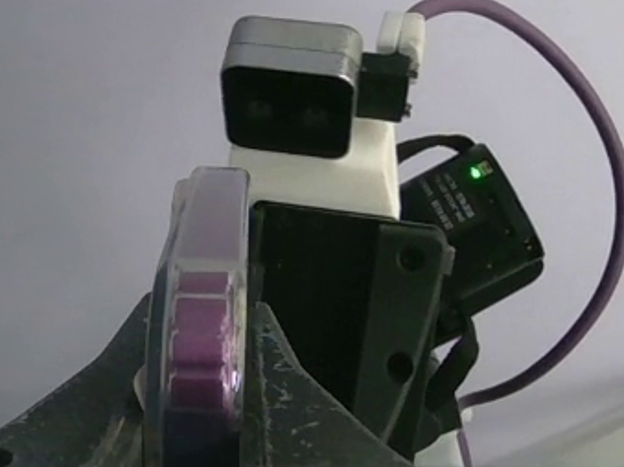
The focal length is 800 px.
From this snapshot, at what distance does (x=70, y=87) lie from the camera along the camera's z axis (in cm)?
73.7

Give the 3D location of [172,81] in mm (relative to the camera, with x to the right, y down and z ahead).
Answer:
(-134, -145, 748)

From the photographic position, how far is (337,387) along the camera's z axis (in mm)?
241

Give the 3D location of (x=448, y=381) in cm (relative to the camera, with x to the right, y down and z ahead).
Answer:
(6.4, 7.0, 38.3)

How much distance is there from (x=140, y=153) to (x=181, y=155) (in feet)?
0.13

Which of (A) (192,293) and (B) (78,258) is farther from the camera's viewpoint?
(B) (78,258)

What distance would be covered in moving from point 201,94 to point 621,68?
1.430ft

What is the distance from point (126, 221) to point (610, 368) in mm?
587

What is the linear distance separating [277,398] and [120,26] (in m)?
0.69

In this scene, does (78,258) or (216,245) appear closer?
(216,245)

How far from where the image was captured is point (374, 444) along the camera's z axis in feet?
0.27

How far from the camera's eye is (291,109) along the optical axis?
0.820 feet

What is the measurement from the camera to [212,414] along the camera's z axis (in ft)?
0.30

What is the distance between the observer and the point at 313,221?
0.822 ft

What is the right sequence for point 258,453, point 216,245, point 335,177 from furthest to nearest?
1. point 335,177
2. point 216,245
3. point 258,453

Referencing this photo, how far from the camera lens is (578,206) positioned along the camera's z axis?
2.887 ft

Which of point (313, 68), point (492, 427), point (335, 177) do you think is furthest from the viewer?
point (492, 427)

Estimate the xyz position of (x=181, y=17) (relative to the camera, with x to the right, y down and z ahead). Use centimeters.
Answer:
(-12.3, -20.2, 73.3)

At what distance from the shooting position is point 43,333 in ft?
2.64

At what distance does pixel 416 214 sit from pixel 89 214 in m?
0.52

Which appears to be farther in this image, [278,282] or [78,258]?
[78,258]

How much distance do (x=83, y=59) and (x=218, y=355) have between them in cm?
69.5

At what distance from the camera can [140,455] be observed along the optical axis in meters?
0.09
